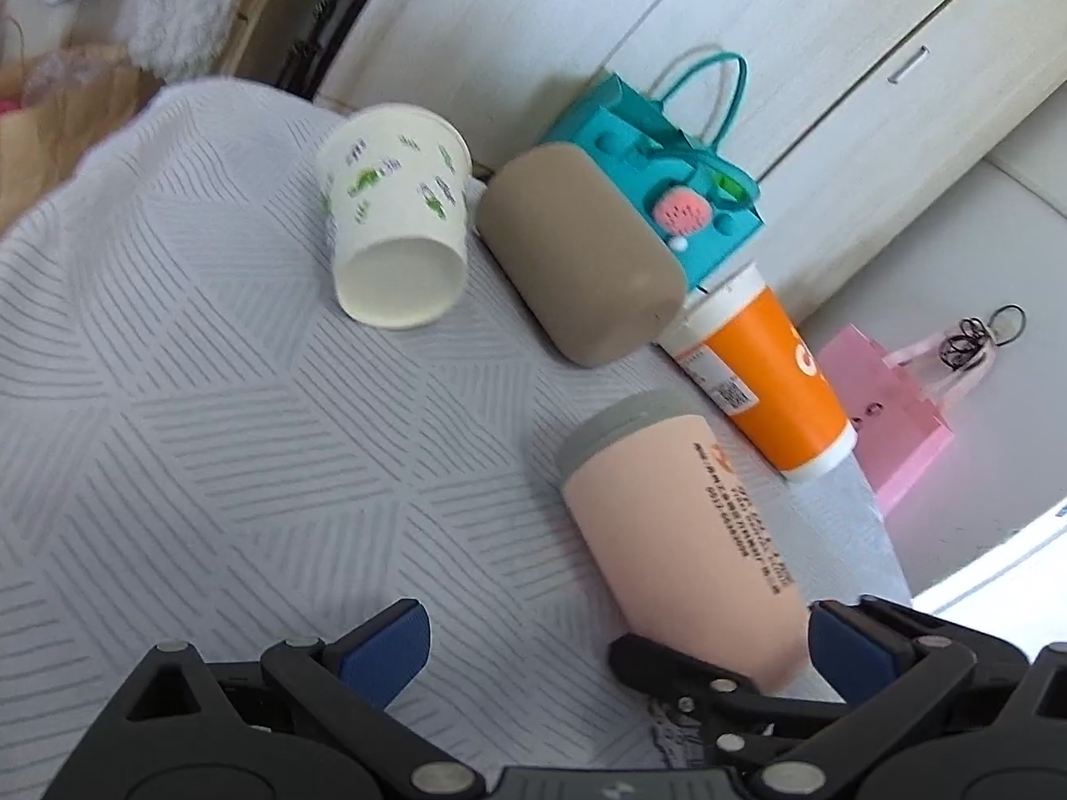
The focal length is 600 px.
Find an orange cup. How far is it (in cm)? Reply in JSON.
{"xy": [737, 341], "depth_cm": 34.4}
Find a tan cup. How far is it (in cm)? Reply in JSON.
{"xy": [684, 551], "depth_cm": 19.3}
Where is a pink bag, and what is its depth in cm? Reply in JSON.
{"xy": [897, 417], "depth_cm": 91.5}
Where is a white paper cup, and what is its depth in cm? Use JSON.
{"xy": [395, 168], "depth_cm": 19.7}
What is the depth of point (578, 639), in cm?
20.2
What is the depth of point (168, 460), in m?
0.134
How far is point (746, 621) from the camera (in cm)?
18.7
